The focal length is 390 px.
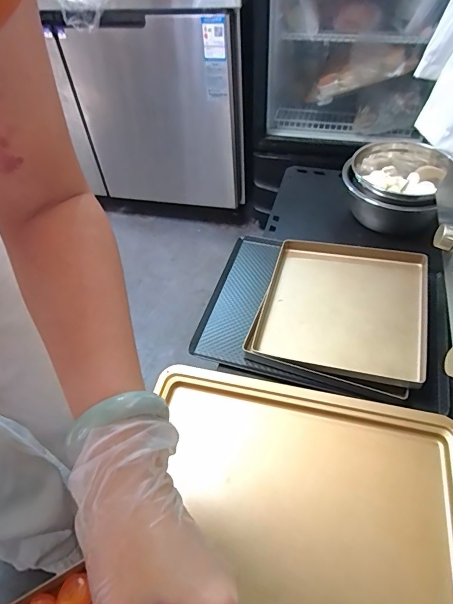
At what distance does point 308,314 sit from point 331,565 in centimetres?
40.0

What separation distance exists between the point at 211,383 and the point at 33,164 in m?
0.488

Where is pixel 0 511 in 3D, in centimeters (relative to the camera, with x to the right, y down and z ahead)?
(-35.1, 32.6, 61.2)

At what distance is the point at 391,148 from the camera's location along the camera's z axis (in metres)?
0.971

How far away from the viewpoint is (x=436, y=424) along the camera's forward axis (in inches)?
23.72

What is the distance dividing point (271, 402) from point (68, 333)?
46.0cm

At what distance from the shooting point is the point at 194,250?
5.314 ft

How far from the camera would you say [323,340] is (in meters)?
0.711

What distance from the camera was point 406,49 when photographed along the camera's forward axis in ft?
3.835

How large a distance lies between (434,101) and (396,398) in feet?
1.934

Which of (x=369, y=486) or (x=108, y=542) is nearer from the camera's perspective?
(x=108, y=542)

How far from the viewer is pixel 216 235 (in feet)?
5.477

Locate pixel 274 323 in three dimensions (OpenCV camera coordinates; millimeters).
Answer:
(92, 40, 749)

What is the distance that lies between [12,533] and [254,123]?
1309mm

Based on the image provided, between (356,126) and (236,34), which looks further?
(356,126)

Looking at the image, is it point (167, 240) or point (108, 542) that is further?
point (167, 240)

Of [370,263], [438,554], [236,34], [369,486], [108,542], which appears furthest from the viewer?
[236,34]

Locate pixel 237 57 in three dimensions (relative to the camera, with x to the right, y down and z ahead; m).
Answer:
(0.032, -0.739, 1.188)

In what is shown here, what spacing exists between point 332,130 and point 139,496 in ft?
4.617

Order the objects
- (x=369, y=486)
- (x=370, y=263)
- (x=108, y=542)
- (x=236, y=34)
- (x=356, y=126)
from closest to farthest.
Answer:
1. (x=108, y=542)
2. (x=369, y=486)
3. (x=370, y=263)
4. (x=236, y=34)
5. (x=356, y=126)

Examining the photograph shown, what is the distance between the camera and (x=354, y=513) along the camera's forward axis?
0.565 m

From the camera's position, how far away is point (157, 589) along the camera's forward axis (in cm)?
17.7

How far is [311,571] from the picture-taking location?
1.691ft
